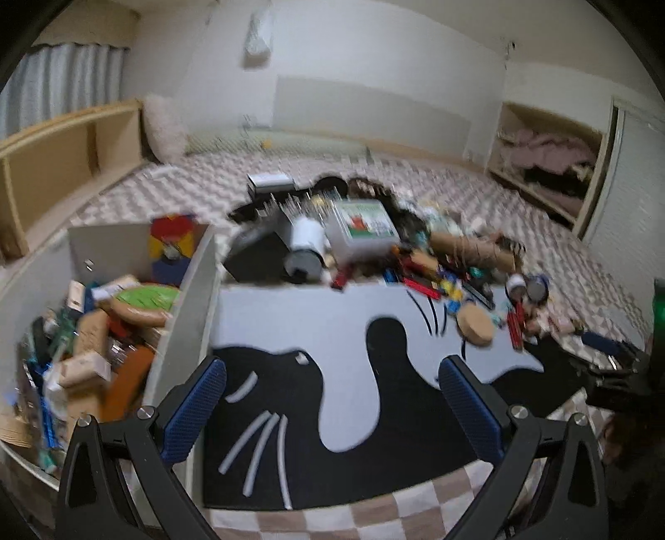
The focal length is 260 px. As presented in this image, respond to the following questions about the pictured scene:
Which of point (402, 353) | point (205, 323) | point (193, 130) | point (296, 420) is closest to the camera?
point (296, 420)

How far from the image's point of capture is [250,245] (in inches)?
13.70

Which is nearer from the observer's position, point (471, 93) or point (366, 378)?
point (366, 378)

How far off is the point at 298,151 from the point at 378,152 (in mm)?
476

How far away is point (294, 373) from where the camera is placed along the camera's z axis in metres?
0.267

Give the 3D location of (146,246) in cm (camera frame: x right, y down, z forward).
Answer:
(-24.3, -5.1, 27.3)

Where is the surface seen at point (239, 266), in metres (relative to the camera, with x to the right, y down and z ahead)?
(-0.136, -0.028, 0.365)

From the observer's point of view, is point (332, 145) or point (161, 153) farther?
point (332, 145)

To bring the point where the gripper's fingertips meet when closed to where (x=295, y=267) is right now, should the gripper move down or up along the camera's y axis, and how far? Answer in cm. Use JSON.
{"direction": "up", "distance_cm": 6.1}

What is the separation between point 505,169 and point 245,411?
1845 mm

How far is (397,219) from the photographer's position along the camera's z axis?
48.0cm

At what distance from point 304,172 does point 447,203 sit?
0.539m

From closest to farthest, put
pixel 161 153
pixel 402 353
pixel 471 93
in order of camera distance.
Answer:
pixel 402 353 < pixel 161 153 < pixel 471 93

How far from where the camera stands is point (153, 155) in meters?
0.835

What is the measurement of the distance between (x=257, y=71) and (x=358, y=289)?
1.222 meters

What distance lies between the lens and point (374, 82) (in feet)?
3.311

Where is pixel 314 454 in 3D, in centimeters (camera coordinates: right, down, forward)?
(-1.4, 15.2, 19.3)

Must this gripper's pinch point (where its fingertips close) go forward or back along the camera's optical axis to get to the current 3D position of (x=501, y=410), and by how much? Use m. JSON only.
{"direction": "back", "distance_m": 0.067}

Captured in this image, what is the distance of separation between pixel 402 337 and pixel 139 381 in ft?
0.989

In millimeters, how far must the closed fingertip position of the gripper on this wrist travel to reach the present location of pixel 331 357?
167

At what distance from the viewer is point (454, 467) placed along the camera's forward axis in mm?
183

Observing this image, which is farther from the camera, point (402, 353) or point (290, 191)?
point (290, 191)

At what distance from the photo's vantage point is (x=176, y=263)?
0.258 m

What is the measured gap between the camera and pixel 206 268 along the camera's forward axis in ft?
0.820

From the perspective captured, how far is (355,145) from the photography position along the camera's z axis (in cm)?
114.6

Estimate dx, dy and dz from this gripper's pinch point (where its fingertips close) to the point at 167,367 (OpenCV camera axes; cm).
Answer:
(-10.2, 1.7, 0.1)

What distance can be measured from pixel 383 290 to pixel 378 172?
30.73 inches
